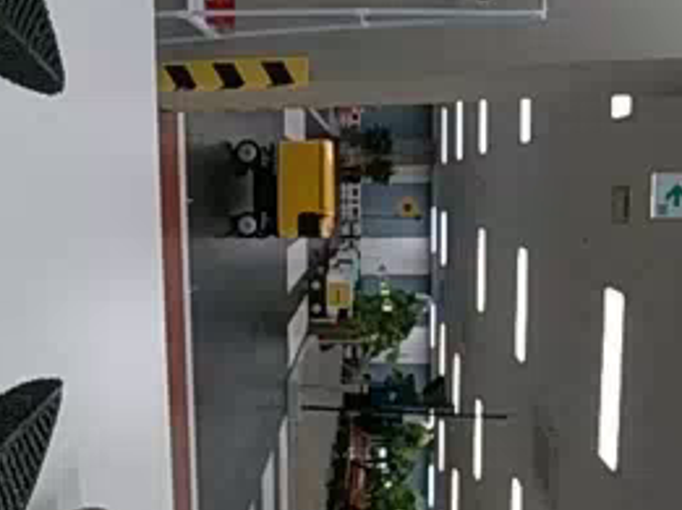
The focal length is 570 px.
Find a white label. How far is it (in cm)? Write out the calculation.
Pixel: (678, 194)
Edges: (678, 173), (678, 218)
Size in pixels = 218 - 173 = 45 px
Real size ≈ 22.1 cm
Depth = focal length * real size / size in pixels = 570 * 22.1 / 45 = 279.9 cm
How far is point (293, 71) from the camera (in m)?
2.12
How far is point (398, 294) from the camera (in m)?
9.17
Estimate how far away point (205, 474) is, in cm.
344.8
